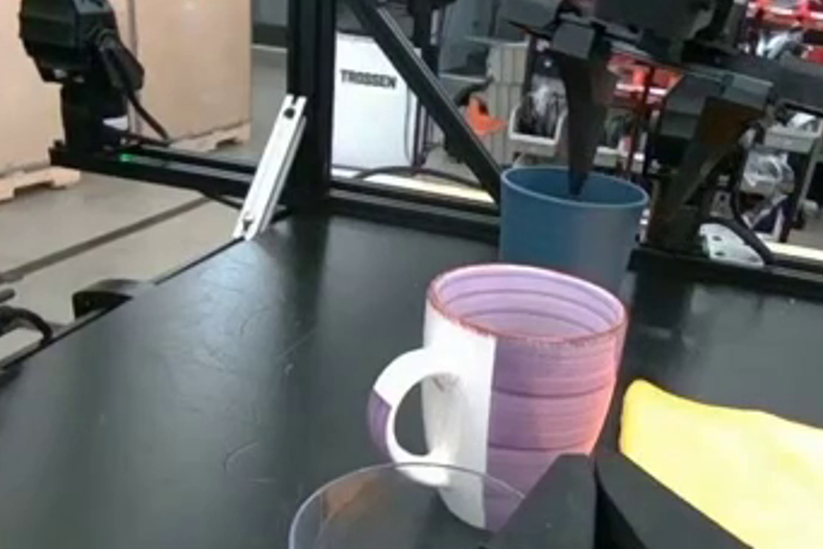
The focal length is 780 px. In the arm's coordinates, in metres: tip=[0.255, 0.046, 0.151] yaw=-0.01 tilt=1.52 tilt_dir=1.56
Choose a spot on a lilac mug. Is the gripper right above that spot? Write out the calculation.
Lilac mug: at (516, 362)
Spot straight below the gripper: below the picture
Gap right in the picture: about -0.002 m
Gap up in the picture: about 0.182 m
Picture right, in the arm's axes = (cos(yaw), sin(yaw)) = (cos(-0.01), sin(-0.01)) = (1.000, -0.010)
Picture up, in the arm's axes = (-sin(yaw), cos(yaw)) = (0.010, 1.000)
Move = gap right * picture right + gap up * picture up = -0.002 * (1.000, -0.010) + 0.182 * (0.010, 1.000) = (0.000, 0.182) m
Target = tip + move = (0.255, 0.046) + (0.000, 0.182) = (0.255, 0.228) m
Distance to move = sqrt(0.000^2 + 0.182^2) = 0.182 m
Lined up (within 0.02 m)? 0.182 >= 0.02, so no
